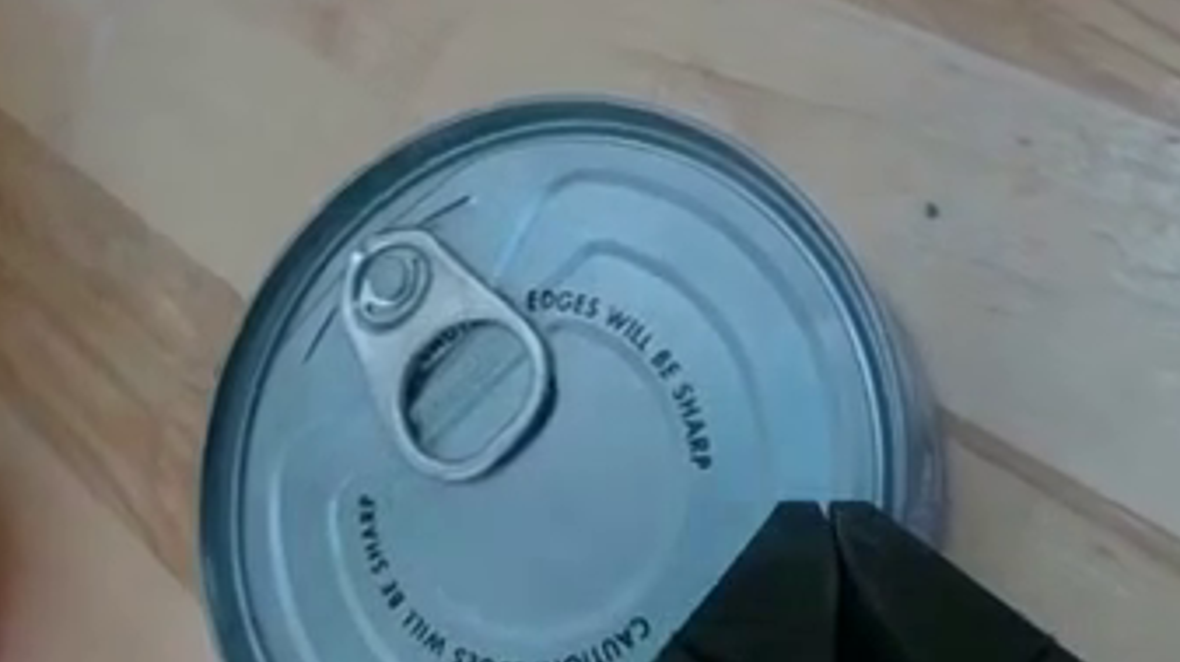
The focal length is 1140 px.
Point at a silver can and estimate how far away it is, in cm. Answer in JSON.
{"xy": [565, 362], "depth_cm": 12.8}
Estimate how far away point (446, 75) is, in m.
0.193
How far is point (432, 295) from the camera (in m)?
0.134
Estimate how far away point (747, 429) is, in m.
0.121
